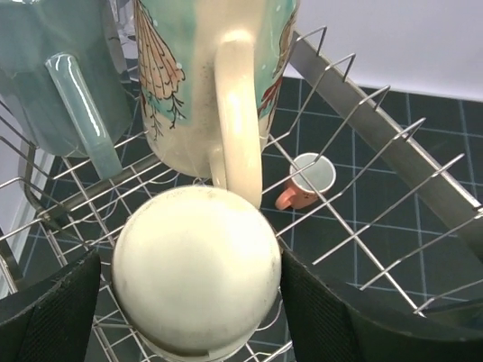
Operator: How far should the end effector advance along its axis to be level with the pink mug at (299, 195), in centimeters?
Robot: 28.5 cm
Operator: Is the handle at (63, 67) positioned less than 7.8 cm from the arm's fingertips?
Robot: no
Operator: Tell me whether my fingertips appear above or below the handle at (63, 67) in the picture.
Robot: below
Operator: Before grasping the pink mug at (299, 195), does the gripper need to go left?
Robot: no
